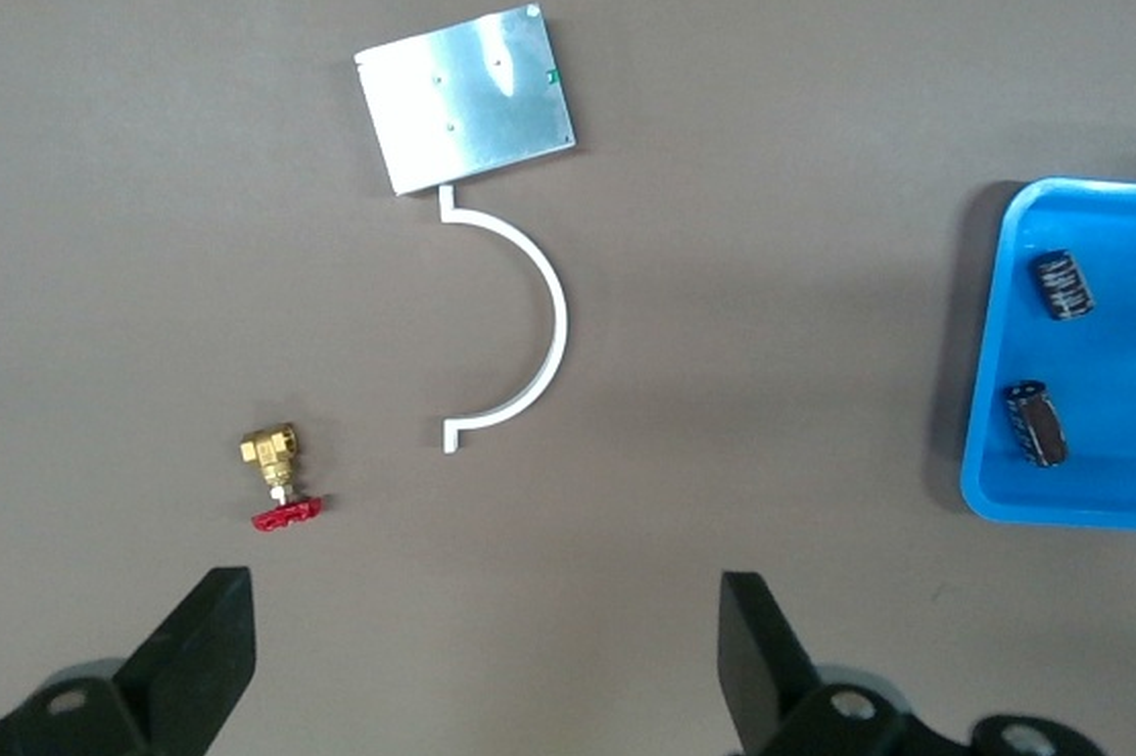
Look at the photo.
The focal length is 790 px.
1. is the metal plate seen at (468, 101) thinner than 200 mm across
Yes
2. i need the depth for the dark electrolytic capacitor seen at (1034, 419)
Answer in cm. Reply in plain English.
The camera sees the dark electrolytic capacitor seen at (1034, 419) at a depth of 59.3 cm.
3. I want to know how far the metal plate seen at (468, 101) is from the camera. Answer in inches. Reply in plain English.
From the lens, the metal plate seen at (468, 101) is about 21.3 in away.
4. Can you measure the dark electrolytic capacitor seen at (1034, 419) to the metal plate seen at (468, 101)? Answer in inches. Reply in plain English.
Measured point to point, the dark electrolytic capacitor seen at (1034, 419) and the metal plate seen at (468, 101) are 19.0 in apart.
